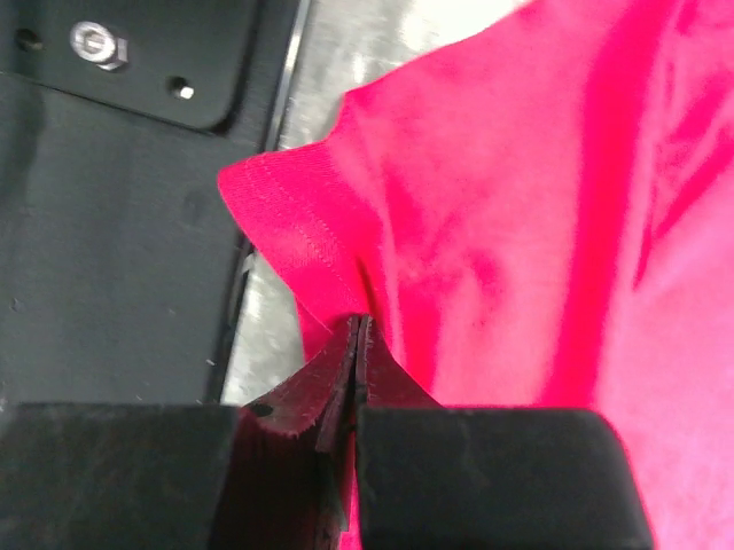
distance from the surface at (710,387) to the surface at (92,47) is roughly 0.25 metres
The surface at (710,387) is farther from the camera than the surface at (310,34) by 0.04 metres.
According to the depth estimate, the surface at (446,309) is 0.16 metres from the camera.
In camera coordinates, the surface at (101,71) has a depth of 0.13 metres.
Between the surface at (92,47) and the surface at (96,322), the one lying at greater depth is the surface at (96,322).
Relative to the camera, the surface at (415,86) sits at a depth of 0.14 metres.
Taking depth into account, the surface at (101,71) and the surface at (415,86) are 0.09 metres apart.
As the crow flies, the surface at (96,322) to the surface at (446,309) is 0.12 metres.
